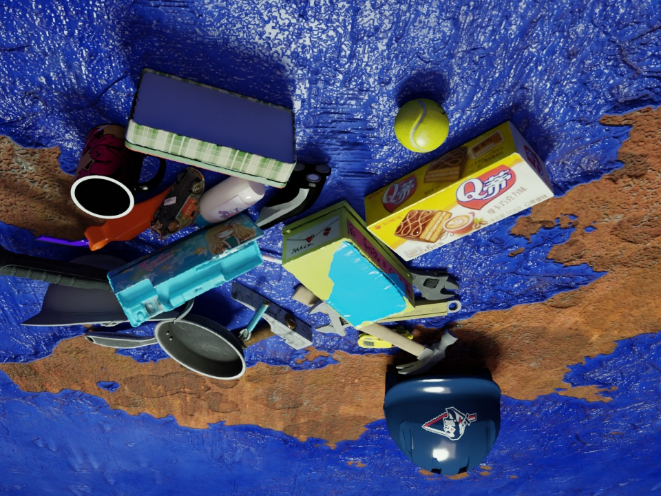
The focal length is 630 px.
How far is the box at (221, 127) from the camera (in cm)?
77.3
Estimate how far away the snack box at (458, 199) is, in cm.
88.5
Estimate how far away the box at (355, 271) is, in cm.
100.2
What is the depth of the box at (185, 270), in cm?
92.4
